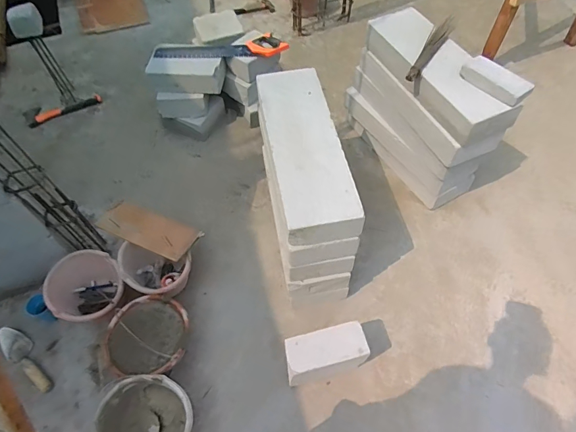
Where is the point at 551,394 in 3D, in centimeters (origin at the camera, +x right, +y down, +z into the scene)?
(81.7, 55.4, 120.9)

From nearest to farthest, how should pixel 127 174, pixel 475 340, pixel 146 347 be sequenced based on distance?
pixel 146 347 → pixel 475 340 → pixel 127 174

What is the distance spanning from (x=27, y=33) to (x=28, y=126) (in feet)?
1.39

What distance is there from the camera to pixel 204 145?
1839 mm

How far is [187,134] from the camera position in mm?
1838

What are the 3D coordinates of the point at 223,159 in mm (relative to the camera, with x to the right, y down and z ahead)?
(-297, -260, 1835)

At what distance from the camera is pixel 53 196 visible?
124.9cm

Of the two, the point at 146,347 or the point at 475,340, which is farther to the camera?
the point at 475,340

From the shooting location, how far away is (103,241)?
151.4cm

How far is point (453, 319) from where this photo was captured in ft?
4.42

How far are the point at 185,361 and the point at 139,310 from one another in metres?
0.23

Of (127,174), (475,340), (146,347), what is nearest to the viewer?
(146,347)

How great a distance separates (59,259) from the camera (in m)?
1.43

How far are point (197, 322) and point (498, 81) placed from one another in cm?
125.3

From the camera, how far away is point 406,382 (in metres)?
1.25

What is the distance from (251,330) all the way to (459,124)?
3.087 feet

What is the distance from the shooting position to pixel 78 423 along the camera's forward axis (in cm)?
126.6

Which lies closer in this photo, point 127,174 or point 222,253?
point 222,253

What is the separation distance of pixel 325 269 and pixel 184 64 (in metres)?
1.07

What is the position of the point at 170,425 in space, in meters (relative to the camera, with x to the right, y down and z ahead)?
(-0.341, 0.606, 1.155)

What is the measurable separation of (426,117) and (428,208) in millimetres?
399

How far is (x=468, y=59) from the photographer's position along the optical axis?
128.4 cm

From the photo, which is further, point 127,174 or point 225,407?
point 127,174
